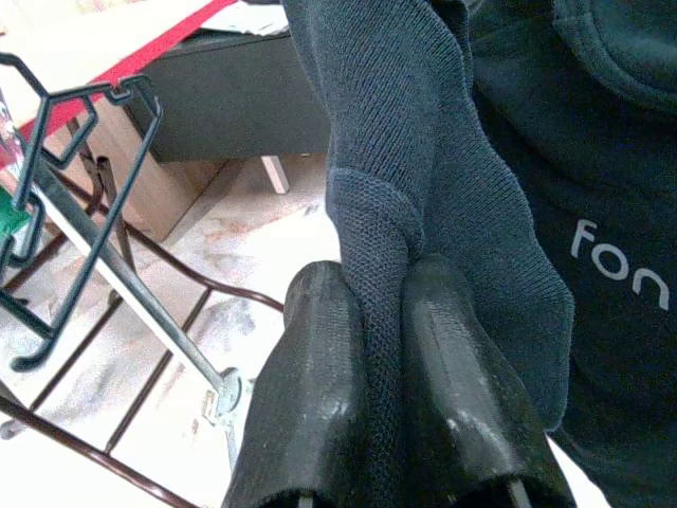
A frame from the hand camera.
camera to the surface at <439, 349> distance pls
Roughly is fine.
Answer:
6 cm
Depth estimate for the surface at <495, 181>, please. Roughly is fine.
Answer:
10 cm
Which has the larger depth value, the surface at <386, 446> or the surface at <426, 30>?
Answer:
The surface at <426, 30>
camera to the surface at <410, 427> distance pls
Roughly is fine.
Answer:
6 cm
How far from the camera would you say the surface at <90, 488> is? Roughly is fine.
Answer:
84 cm
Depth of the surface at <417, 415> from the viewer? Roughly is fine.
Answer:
6 cm
